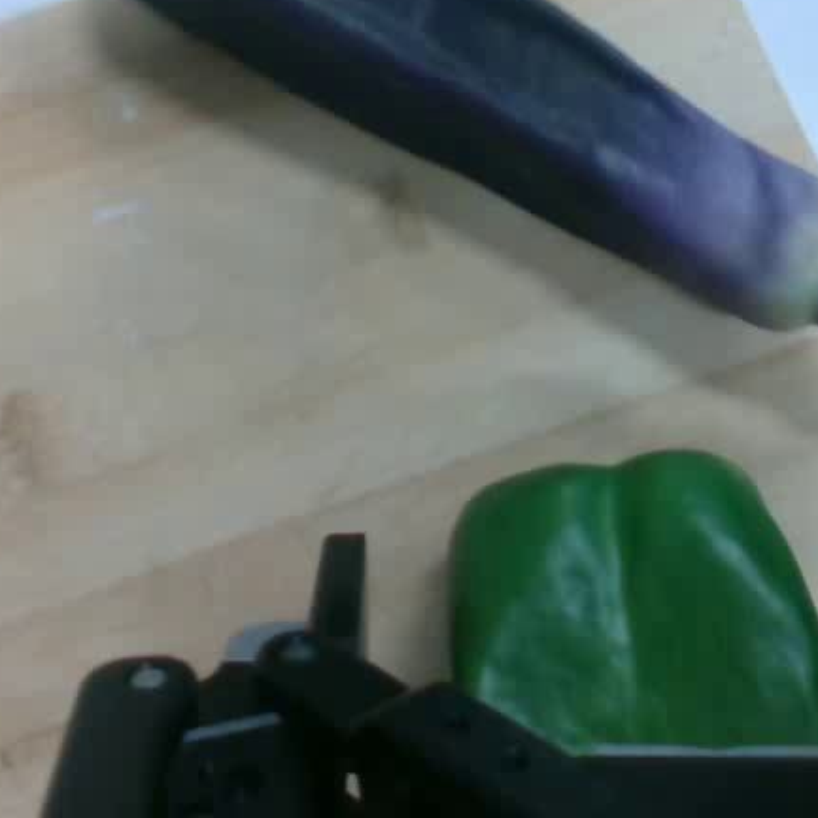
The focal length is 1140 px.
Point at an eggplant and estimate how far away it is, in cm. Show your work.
Location: (482, 101)
Edges: (477, 182), (569, 17)
Apparent span = √((569 − 477)² + (182 − 17)²) = 189 px
Real span ≈ 4.0 cm
Depth = focal length × real span ÷ apparent span = 1140 × 4.0 ÷ 189 = 24.1 cm
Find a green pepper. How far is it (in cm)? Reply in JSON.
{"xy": [637, 601], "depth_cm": 18.1}
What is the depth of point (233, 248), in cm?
25.8
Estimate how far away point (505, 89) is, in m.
0.229
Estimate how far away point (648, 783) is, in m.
0.103
